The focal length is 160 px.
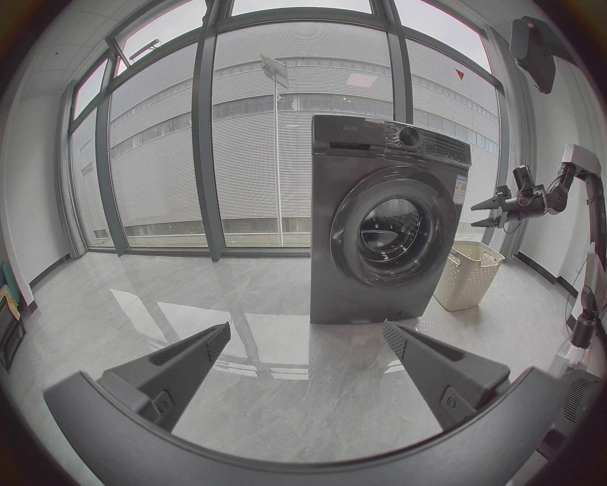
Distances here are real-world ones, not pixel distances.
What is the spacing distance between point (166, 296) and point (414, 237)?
1416 millimetres

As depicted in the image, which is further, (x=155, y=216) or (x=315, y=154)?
(x=155, y=216)

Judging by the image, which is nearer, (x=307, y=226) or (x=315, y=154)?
(x=315, y=154)

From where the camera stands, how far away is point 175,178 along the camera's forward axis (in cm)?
114.1

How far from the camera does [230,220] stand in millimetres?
1319

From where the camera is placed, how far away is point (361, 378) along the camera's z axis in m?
0.480

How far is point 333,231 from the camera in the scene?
20.13 inches

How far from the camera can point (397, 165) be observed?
16.87 inches

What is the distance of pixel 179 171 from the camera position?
1.116m

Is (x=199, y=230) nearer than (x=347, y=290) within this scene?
No

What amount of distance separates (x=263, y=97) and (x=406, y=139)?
3.560 feet

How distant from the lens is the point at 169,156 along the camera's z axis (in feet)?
3.472

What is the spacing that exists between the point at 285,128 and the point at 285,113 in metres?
0.116

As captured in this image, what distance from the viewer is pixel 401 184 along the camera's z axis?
456mm

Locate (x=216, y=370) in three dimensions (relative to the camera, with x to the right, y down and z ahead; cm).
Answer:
(-34.1, 50.8, 50.0)

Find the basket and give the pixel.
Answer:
(468, 275)

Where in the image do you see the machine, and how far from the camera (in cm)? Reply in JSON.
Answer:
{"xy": [386, 222], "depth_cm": 55.3}

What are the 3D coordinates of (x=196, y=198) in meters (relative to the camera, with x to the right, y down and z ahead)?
(-0.894, -0.368, 1.219)

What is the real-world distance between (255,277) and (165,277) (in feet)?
2.511
